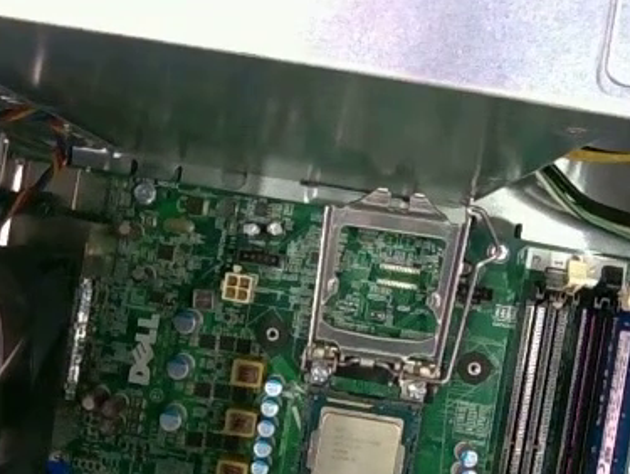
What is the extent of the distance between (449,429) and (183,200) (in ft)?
0.425

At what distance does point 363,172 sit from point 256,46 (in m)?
0.103

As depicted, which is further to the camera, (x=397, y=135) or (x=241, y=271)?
(x=241, y=271)

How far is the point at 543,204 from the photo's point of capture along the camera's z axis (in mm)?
252

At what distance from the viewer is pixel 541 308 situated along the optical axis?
0.779 ft

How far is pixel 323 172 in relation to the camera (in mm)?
222

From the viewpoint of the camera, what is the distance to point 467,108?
115 millimetres

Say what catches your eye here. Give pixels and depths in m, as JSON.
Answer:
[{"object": "cpu", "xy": [355, 451], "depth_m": 0.237}, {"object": "motherboard", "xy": [170, 409], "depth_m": 0.239}]

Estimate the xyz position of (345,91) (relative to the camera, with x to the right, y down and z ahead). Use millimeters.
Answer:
(5, -25, 118)

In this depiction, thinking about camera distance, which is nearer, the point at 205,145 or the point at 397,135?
the point at 397,135

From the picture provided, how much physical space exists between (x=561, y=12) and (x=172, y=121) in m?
0.105

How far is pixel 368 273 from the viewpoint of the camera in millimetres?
244

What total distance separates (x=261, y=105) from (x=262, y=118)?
0.52 inches

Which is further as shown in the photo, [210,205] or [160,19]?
[210,205]

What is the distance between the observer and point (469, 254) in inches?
9.58

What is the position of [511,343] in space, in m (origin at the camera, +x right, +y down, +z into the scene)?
(0.072, 0.039, 0.242)

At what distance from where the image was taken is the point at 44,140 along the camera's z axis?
221mm

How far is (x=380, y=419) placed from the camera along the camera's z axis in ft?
0.774
